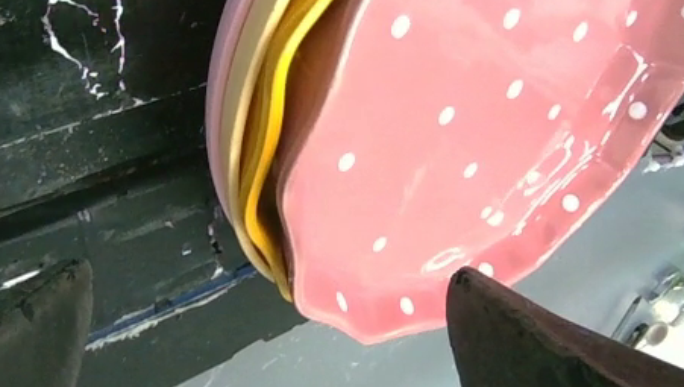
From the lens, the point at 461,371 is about 143 mm away.
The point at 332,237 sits 214 mm from the camera.
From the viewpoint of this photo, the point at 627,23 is 252 mm away.
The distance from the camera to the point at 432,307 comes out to 269 mm.
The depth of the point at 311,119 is 158 mm.
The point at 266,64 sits 155 mm from the camera.
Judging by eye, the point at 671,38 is 265 mm from the camera.
